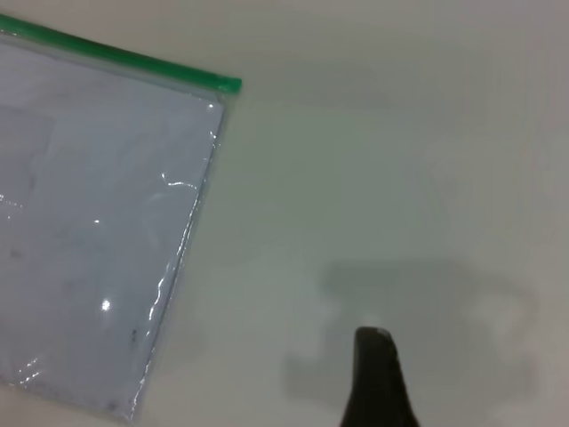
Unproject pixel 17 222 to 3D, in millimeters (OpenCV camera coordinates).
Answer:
(-176, 3, 366)

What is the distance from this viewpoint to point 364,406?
0.092m

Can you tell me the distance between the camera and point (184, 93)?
1.243 ft

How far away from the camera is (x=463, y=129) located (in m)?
0.373

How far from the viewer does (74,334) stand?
1.165ft

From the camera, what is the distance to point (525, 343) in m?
0.351

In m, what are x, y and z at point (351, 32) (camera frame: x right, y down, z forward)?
(0.051, -0.131, 0.384)

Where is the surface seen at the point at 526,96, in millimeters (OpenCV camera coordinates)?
(170, -84, 376)

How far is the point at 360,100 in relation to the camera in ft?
1.237

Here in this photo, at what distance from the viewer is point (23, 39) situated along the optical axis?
0.386 meters

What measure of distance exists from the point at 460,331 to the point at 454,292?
0.083 feet

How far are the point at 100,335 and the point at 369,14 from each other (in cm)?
28.7

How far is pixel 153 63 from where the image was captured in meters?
0.382

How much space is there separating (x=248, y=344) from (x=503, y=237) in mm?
183

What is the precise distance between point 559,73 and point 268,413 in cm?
30.4

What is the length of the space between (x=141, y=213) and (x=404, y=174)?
0.592ft

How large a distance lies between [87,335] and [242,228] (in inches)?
4.81

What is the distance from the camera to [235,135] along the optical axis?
14.73 inches
